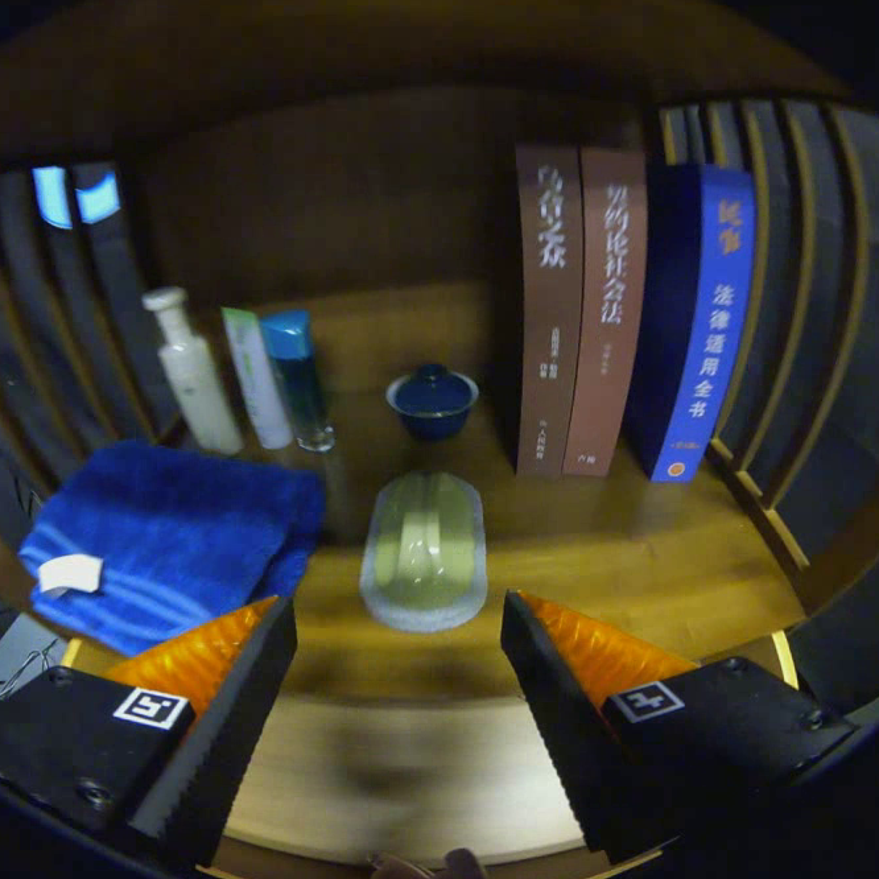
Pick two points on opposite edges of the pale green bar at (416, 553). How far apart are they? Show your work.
Physical size ≈ 7.1 cm
Opposite edges: (363, 553), (486, 553)
Size in pixels = 486 - 363 = 123 px
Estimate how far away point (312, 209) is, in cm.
34.1
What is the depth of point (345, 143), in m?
0.296
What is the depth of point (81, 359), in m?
0.286
